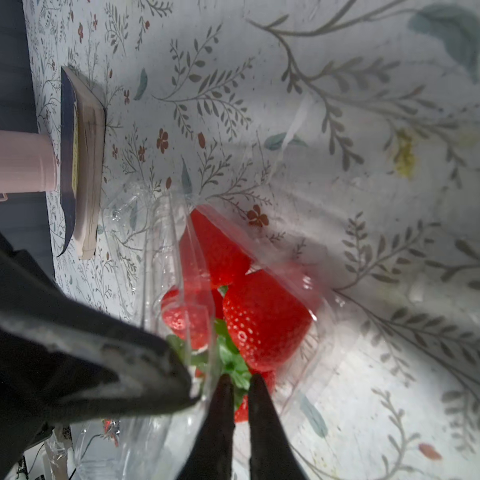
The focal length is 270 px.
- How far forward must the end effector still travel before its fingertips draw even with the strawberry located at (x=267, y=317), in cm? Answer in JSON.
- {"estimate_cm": 1.7}
